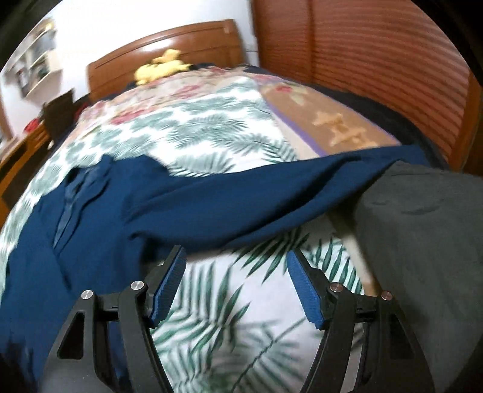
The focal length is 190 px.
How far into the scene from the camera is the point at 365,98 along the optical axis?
33.3 cm

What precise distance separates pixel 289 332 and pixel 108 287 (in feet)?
0.599

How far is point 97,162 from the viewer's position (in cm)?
40.8

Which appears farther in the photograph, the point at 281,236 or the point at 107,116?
the point at 107,116

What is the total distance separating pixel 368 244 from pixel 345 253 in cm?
3.3

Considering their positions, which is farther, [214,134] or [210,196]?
[214,134]

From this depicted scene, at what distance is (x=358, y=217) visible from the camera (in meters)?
0.139

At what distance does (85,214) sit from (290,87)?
563 millimetres

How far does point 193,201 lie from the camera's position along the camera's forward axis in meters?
0.200

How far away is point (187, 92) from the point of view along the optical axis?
79.1 cm

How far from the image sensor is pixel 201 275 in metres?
0.169

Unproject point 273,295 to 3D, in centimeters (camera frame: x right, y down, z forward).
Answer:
(3.2, 8.2, 14.5)

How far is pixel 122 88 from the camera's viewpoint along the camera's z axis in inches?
47.23

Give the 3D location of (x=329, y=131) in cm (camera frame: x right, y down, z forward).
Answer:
(16.7, -12.5, 28.6)

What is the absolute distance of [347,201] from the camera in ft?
0.515

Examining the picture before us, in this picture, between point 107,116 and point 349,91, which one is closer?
point 349,91

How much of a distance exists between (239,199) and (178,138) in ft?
0.911

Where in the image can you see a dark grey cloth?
(423,241)
